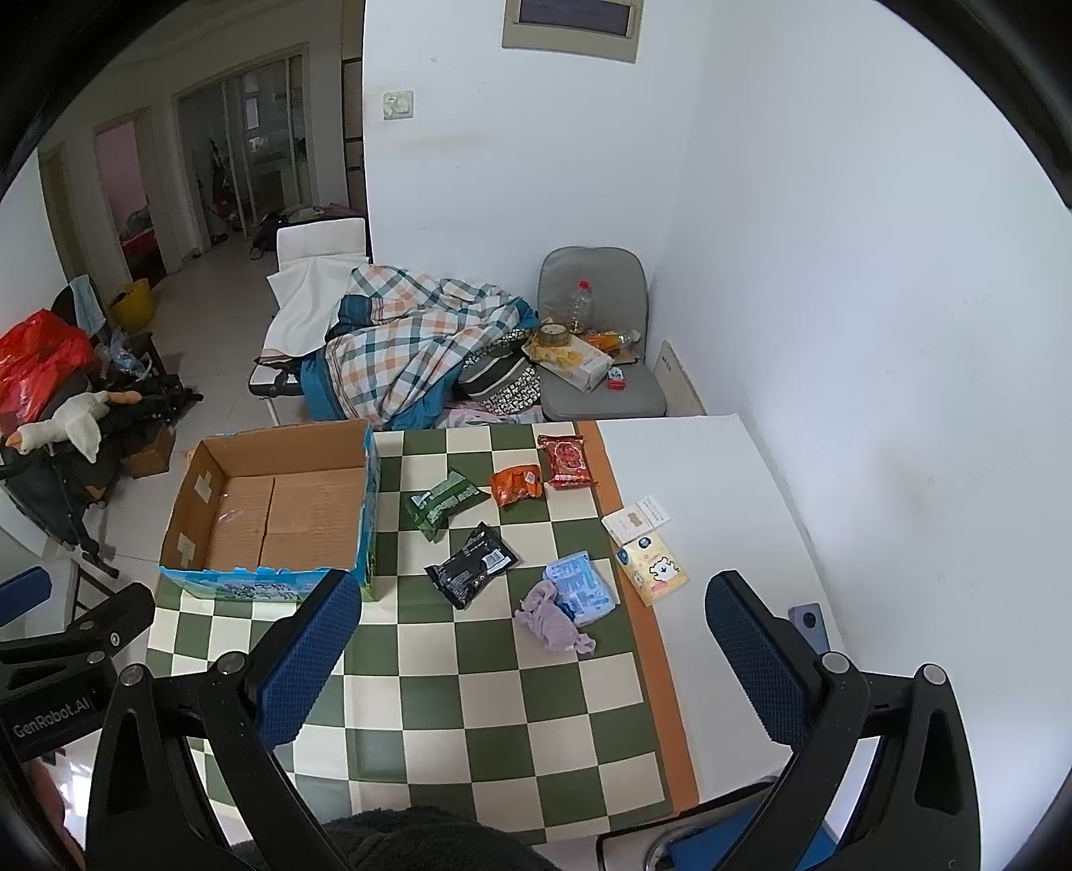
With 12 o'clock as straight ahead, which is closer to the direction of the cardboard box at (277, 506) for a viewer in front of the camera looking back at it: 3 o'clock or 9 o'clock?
3 o'clock
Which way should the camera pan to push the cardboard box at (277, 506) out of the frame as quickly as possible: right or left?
right
